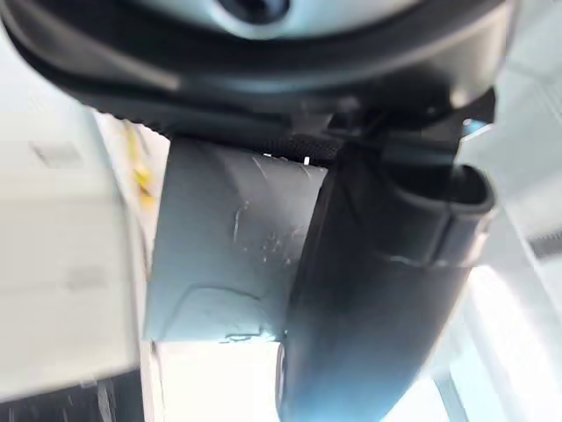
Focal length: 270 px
The camera sees the point at x=358, y=57 at a depth of 0.04 meters.
The estimated depth of the point at x=207, y=248 from the camera is 0.07 meters.
Judging by eye, the point at x=324, y=306 is 0.06 meters from the camera.
The camera depth at the point at x=160, y=64 is 0.05 meters.
